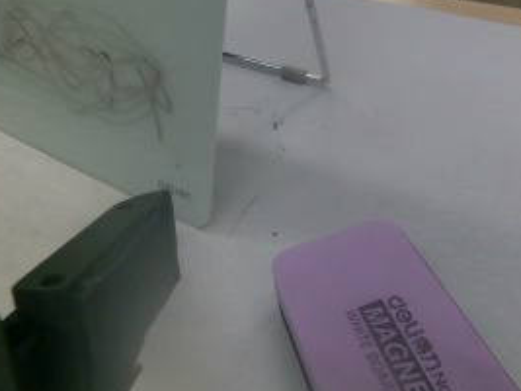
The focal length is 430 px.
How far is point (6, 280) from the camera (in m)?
0.179
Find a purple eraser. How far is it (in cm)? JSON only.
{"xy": [397, 358], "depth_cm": 12.1}
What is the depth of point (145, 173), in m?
0.205
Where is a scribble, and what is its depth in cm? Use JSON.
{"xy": [61, 43], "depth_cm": 21.1}
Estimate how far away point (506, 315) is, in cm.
16.2
